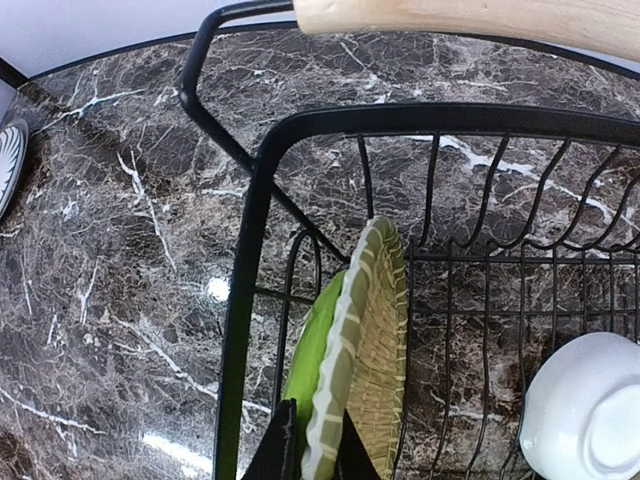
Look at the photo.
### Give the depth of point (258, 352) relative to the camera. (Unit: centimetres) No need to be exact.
25 cm.

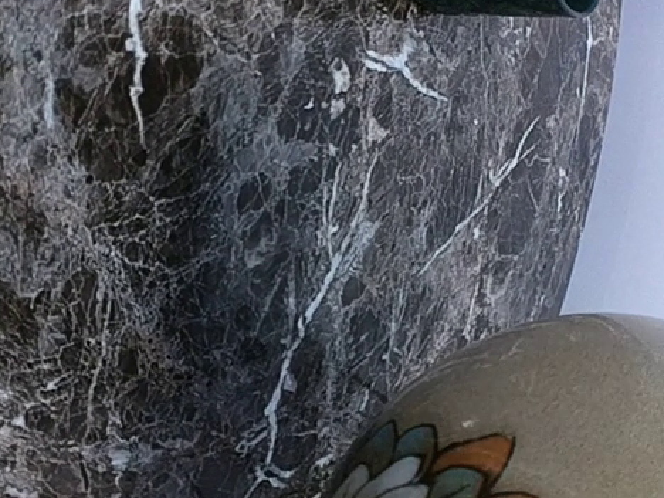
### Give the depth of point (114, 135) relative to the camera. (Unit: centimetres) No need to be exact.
16 cm.

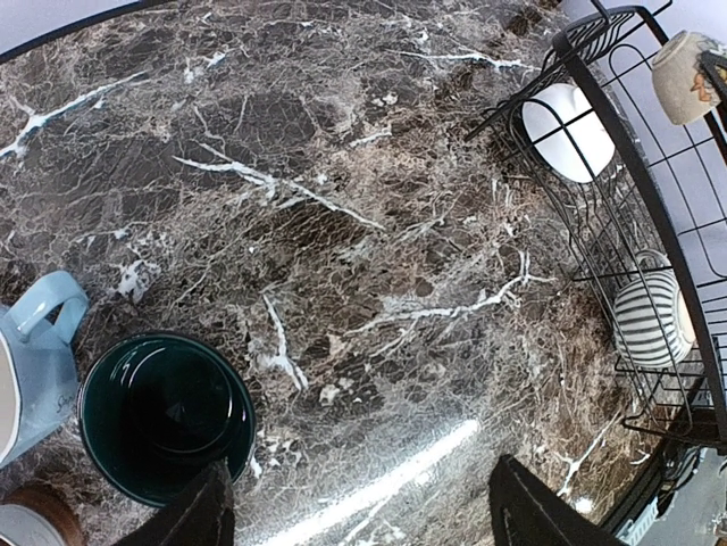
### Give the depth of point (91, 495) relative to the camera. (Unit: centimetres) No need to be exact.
20 cm.

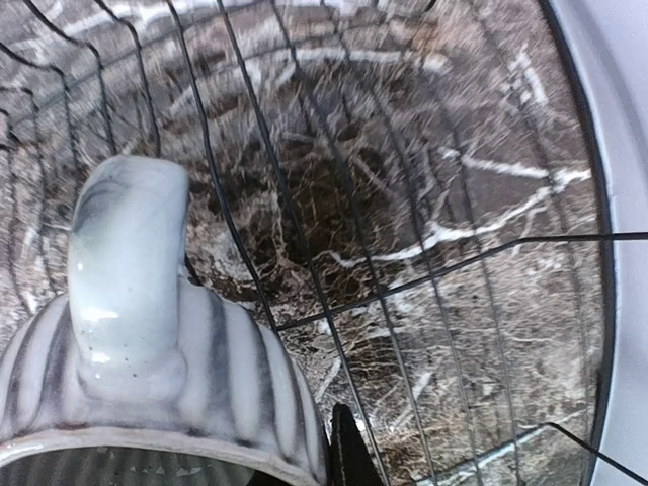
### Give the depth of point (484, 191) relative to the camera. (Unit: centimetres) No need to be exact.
18 cm.

